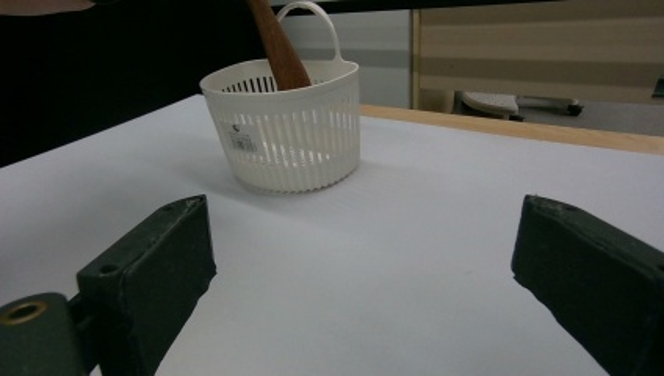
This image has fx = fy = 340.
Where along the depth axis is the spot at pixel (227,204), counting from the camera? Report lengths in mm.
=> 326
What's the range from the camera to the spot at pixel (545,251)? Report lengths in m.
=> 0.08
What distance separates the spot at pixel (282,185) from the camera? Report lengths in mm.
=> 321
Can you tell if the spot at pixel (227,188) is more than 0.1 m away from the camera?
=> yes
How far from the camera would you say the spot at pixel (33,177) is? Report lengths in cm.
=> 43
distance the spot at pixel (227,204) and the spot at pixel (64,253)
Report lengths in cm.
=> 14
